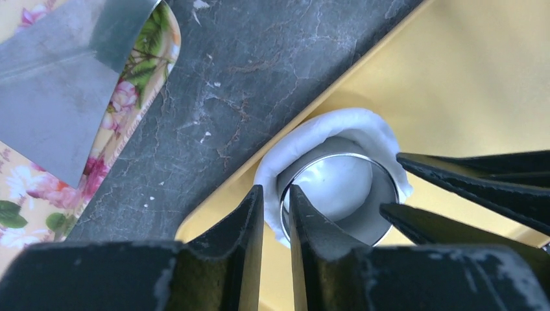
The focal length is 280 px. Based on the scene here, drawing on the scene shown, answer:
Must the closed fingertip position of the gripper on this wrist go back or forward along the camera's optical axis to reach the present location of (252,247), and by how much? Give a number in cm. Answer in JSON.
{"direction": "back", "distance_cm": 6.2}

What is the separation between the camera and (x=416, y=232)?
0.414 feet

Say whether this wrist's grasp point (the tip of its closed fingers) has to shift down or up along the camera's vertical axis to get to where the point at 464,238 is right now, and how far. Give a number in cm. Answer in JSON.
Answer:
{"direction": "down", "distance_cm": 1.8}

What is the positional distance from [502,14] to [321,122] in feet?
0.42

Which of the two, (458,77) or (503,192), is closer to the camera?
(503,192)

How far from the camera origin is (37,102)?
150 millimetres

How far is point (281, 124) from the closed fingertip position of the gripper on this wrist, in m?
0.05

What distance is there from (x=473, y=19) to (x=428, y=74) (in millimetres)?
38

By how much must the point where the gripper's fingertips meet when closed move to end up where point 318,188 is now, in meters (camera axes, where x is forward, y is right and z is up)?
(0.038, 0.028, -0.003)

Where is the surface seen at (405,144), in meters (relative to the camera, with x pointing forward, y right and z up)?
(0.193, 0.087, 0.008)

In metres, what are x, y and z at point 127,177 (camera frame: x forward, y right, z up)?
(0.181, -0.099, -0.014)

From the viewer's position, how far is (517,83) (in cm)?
18.5

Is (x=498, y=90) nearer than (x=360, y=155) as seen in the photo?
No

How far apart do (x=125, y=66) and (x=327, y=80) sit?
0.378 ft

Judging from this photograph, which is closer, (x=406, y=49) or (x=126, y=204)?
(x=406, y=49)

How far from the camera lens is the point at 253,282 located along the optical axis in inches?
3.63

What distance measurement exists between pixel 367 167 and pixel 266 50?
0.317 ft

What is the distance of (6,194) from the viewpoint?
0.17 m

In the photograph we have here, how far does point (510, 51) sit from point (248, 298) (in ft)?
0.70

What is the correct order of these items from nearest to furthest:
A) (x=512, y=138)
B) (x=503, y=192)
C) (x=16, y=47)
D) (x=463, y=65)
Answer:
(x=503, y=192) → (x=16, y=47) → (x=463, y=65) → (x=512, y=138)

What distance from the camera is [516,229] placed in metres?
0.23

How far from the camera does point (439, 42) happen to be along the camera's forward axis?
169 mm

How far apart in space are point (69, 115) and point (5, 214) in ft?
0.29

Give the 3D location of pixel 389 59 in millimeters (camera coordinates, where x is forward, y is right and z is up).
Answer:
(170, 67, 59)

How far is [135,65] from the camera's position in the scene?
153 mm

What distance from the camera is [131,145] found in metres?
0.17

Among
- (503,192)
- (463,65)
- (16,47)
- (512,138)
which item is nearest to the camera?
(503,192)
